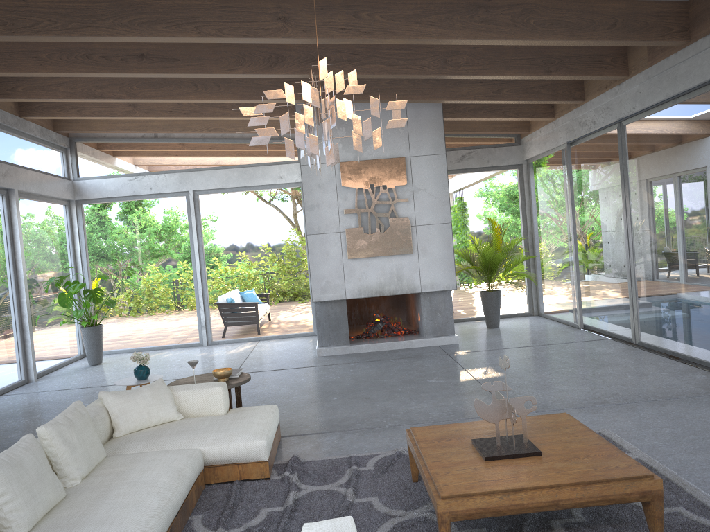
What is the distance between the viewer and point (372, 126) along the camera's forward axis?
855 centimetres

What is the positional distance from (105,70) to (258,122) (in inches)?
175

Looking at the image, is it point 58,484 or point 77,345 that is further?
point 77,345

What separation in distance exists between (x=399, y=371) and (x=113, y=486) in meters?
4.24

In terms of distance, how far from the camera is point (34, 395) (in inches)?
300

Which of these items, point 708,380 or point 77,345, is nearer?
point 708,380

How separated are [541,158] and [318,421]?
21.5ft

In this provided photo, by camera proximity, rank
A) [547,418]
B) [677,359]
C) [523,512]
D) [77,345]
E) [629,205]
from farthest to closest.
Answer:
1. [77,345]
2. [629,205]
3. [677,359]
4. [547,418]
5. [523,512]

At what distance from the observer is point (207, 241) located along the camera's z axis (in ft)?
34.9

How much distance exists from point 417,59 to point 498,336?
4.25m

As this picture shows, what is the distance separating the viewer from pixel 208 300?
10653mm

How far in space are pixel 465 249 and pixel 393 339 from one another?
9.12 ft

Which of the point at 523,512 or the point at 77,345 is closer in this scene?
the point at 523,512

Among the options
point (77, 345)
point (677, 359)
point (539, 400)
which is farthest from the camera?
point (77, 345)

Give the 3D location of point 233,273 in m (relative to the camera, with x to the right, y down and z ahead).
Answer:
(-2.11, 0.13, 10.67)

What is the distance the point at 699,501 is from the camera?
3265 millimetres

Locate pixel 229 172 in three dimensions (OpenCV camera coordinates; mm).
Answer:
(-2147, -1600, 10548)

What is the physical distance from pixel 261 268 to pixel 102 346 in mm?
2823

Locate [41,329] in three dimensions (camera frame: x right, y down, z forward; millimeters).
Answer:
(-4659, 944, 9151)

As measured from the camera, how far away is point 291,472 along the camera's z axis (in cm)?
418

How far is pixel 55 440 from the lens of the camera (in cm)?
340

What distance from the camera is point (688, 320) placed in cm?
643

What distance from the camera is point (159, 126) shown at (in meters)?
9.97
